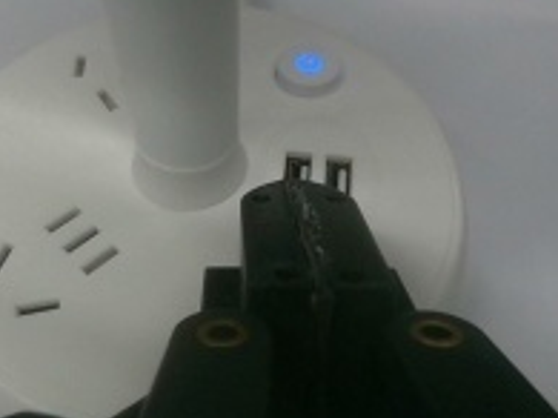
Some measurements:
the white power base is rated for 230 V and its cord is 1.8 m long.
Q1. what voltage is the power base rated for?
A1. the power base is rated for 230 V.

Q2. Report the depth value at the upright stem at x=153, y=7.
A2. In camera coordinates, the upright stem at x=153, y=7 has a depth of 3.6 inches.

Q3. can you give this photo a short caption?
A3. black gripper over a white power outlet base

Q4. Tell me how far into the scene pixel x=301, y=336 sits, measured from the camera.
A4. From the lens, pixel x=301, y=336 is about 3.1 inches away.

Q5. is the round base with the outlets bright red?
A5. no, it's white

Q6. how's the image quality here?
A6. a bit blurry and grainy

